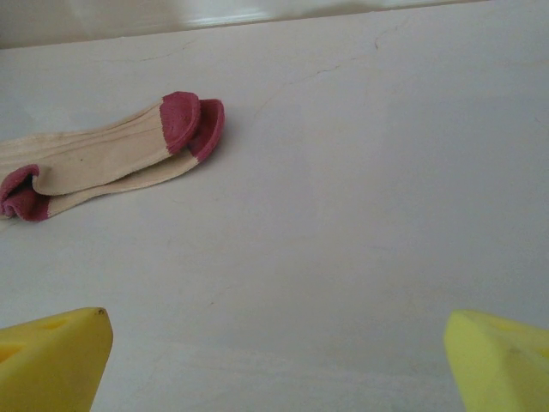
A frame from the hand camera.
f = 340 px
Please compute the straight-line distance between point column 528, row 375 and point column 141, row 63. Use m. around 0.426 meters
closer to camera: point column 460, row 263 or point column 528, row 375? point column 528, row 375
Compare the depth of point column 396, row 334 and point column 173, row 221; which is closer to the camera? point column 396, row 334
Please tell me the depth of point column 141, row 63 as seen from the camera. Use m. around 0.386 meters
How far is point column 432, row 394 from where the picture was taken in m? around 0.143 meters
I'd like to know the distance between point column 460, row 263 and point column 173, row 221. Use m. around 0.175 meters
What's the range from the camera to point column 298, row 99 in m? around 0.290 meters
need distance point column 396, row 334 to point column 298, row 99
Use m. around 0.204 meters
